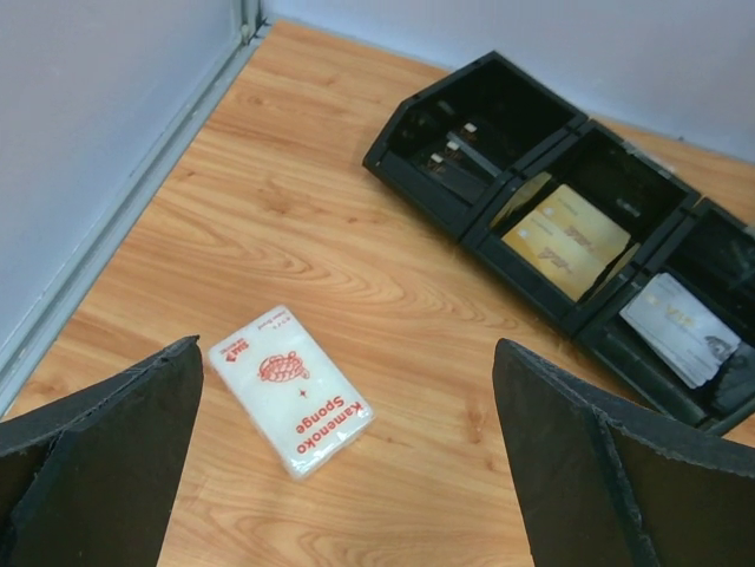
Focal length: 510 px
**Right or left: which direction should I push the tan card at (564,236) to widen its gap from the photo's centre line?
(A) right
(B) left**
(A) right

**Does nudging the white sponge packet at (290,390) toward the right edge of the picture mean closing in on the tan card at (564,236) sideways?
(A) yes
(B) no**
(A) yes

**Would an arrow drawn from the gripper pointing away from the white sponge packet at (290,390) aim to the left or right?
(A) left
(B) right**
(B) right

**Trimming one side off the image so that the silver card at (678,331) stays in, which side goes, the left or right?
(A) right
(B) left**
(B) left

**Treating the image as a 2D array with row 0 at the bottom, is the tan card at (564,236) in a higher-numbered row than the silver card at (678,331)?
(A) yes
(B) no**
(A) yes

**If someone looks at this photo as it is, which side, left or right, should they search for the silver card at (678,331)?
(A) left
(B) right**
(B) right

